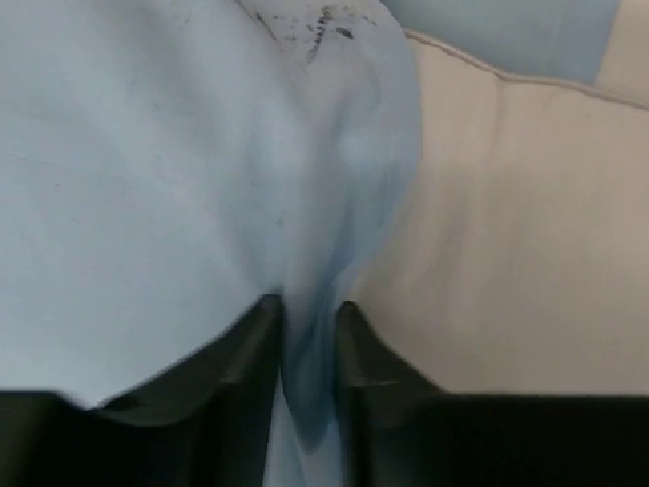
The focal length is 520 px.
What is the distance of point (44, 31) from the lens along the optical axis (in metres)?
0.16

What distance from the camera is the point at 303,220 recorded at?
14.2 cm

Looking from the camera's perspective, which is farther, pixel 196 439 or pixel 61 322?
pixel 61 322

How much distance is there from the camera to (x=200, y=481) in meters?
0.07

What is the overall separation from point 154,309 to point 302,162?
59mm

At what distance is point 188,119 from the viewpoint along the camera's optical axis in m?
0.15

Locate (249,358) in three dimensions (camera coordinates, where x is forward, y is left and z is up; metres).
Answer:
(0.099, 0.014, -0.022)

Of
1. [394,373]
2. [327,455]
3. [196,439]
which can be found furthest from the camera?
[327,455]

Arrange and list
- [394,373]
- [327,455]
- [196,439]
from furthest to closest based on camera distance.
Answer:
1. [327,455]
2. [394,373]
3. [196,439]

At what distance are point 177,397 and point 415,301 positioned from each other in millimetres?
88

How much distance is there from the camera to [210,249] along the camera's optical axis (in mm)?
148

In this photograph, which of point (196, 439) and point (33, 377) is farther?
point (33, 377)

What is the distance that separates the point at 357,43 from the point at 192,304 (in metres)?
0.09

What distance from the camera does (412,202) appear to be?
156mm

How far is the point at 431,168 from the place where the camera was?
0.524 feet

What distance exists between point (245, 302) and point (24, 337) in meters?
0.07

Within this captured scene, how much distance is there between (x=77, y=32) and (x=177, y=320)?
0.303 feet

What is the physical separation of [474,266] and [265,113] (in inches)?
2.98

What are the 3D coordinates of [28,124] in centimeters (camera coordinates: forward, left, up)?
(16.1, 9.1, 3.7)

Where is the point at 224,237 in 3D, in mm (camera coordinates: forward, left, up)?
(148, 28, 2)

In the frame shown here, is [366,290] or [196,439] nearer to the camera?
[196,439]

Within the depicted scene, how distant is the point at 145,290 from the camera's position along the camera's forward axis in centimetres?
15.0

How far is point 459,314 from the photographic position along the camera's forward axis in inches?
6.05
